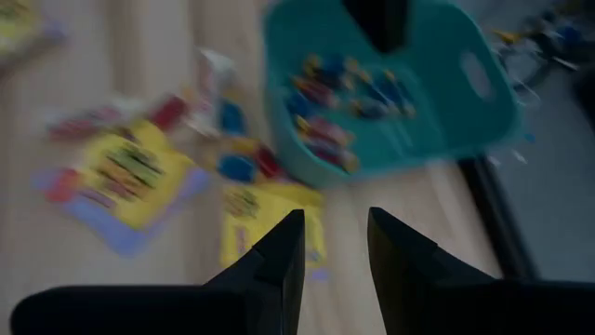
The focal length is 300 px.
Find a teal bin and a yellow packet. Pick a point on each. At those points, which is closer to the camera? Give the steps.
Teal bin: pixel (444, 65), depth ≈ 30.5 cm
Yellow packet: pixel (133, 171), depth ≈ 21.8 cm
Compare the depths: 21.8 < 30.5
Answer: yellow packet
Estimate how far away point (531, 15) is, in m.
1.996
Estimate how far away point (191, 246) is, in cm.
22.3
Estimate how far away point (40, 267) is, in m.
0.195
